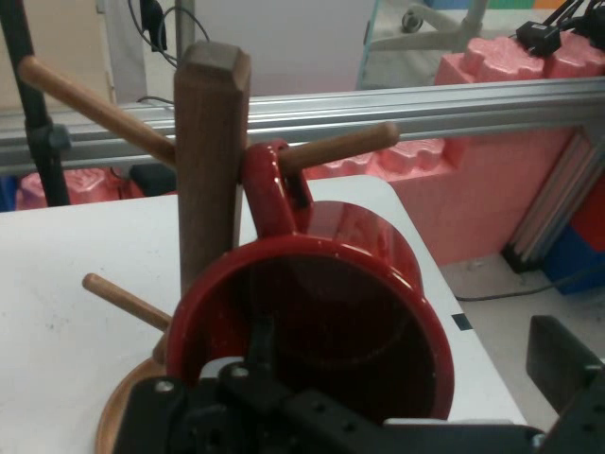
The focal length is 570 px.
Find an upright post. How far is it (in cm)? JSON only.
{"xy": [210, 161], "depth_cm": 20.4}
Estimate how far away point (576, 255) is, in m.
1.285
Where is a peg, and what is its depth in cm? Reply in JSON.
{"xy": [341, 148], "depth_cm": 20.2}
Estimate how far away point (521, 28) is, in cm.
107.4
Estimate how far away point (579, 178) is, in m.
1.167
